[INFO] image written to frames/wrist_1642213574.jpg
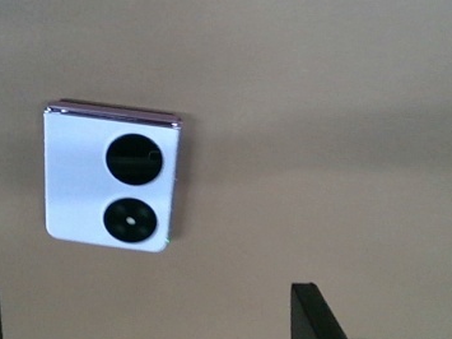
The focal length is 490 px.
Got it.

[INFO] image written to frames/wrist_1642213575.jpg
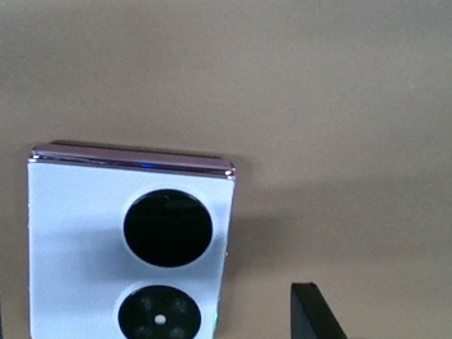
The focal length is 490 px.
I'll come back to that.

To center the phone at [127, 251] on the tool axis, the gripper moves 1cm left and 1cm up.
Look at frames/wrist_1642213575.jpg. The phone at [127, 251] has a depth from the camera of 17cm.
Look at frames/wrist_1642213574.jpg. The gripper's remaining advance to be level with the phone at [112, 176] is 11cm.
